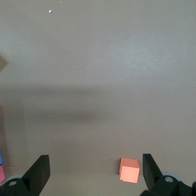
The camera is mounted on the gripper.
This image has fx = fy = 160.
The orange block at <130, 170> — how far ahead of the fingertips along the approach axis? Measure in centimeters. 36.6 cm.
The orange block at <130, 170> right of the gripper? Yes.
